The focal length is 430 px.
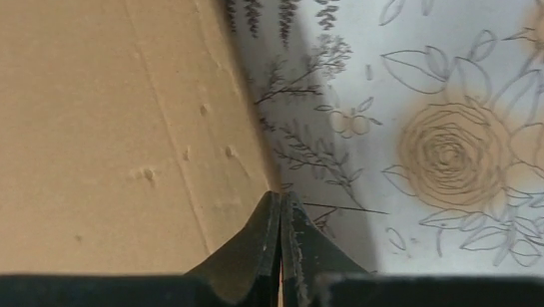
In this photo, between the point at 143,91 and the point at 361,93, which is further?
the point at 143,91

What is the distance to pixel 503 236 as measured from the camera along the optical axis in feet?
0.495

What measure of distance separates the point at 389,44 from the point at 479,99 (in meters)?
0.038

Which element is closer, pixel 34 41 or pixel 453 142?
pixel 453 142

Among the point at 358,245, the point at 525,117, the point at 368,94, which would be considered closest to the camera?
the point at 525,117

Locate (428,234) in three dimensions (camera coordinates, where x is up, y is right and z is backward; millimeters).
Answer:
(-32, 62, -169)

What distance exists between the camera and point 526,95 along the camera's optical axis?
0.444ft

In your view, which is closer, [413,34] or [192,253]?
[413,34]

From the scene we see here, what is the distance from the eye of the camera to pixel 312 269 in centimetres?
8.0

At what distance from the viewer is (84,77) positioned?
7.97 inches

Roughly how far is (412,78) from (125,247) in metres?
0.148

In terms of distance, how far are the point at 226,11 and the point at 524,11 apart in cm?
12.8

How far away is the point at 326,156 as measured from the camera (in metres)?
0.190

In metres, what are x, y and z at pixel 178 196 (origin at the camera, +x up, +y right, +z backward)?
(-0.020, -0.042, -0.197)

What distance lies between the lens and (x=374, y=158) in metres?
0.175

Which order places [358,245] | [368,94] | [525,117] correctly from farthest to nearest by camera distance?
1. [358,245]
2. [368,94]
3. [525,117]

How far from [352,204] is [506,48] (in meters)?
0.087

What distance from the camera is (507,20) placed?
0.134 metres

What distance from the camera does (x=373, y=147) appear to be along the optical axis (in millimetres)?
174

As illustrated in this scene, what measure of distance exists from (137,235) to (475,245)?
0.146 meters

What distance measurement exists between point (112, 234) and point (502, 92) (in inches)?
6.89

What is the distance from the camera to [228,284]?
72 millimetres

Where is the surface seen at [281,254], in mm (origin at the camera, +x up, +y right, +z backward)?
(-22, 2, -96)
